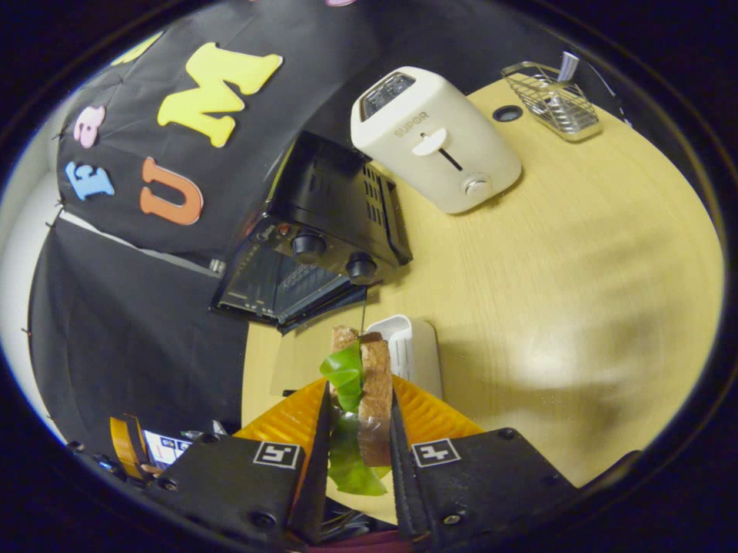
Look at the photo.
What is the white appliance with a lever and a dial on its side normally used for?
Toasting bread

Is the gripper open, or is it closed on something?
It is closed on something it is holding.

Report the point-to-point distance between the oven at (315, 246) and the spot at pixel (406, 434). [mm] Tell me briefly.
As the crow flies, the oven at (315, 246) to the spot at pixel (406, 434) is 199 millimetres.

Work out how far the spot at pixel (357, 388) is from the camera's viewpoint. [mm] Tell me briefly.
Looking through the camera, the spot at pixel (357, 388) is about 102 millimetres away.

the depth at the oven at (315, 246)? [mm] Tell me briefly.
The distance between the lens and the oven at (315, 246) is 233 millimetres.

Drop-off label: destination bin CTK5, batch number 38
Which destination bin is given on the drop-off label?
Bin CTK5

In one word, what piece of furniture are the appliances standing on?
Table

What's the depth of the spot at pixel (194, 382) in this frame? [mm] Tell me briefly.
The camera is separated from the spot at pixel (194, 382) by 972 millimetres.

